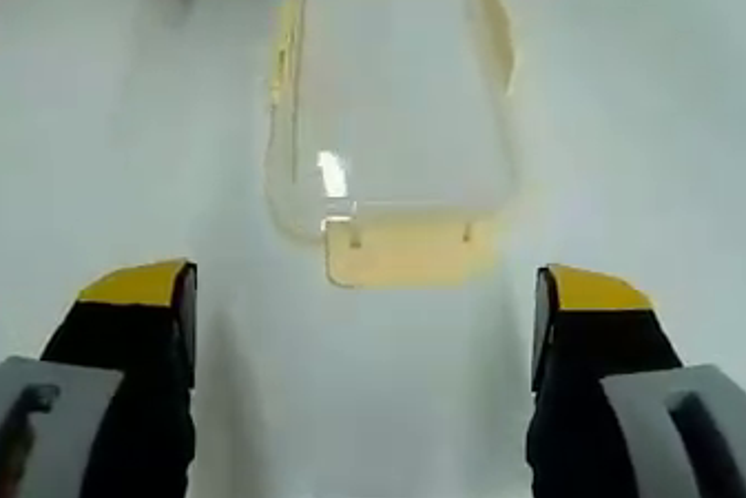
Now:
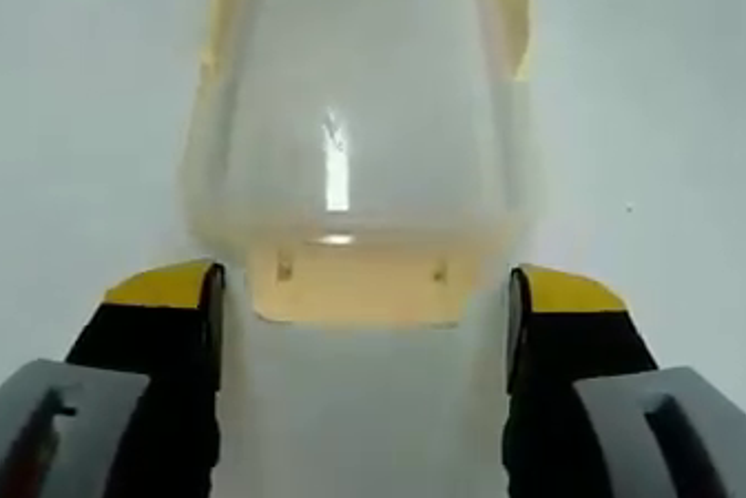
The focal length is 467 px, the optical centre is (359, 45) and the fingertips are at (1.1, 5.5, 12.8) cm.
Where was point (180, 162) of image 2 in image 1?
[257, 170]
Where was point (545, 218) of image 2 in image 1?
[540, 193]
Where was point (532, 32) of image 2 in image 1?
[516, 57]
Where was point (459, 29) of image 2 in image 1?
[461, 61]
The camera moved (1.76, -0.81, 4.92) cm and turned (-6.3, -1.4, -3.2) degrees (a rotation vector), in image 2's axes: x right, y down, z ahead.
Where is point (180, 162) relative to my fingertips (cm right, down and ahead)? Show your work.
Same point in image 1: (257, 170)
Lens distortion: too large to triangulate
Depth: about 14.1 cm
Right of the camera: about -5.8 cm
Down from the camera: about 3.8 cm
Offset = (right, down, depth) - fingertips = (-5.8, 3.8, 14.1) - (1.1, 5.5, 12.8) = (-6.9, -1.7, 1.3) cm
Would closing now pinch that exact spot? no
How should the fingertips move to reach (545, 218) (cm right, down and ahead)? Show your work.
Same point in image 1: (540, 193)
Lens distortion: large, but it mostly cancels out here
With the camera's turn undone = (540, 193) rotated by (6.3, 1.4, 3.2) degrees = (541, 149)
Disparity in y = 149 - 218 = -69 px
Pixels from centre = 149 - 45 = 104 px
Depth = (focal length * move down - pixels from centre * move ahead) / disparity = (467 * (-0.81) - 104 * 4.92) / (-69) = (-378.27 - 511.68) / (-69) = -889.95 / (-69) = 12.9 cm
Right of the camera: about 5.8 cm
Down from the camera: about 5.3 cm
Offset = (right, down, depth) - fingertips = (5.8, 5.3, 12.9) - (1.1, 5.5, 12.8) = (4.7, -0.2, 0.1) cm
Would closing now pinch that exact spot? maybe
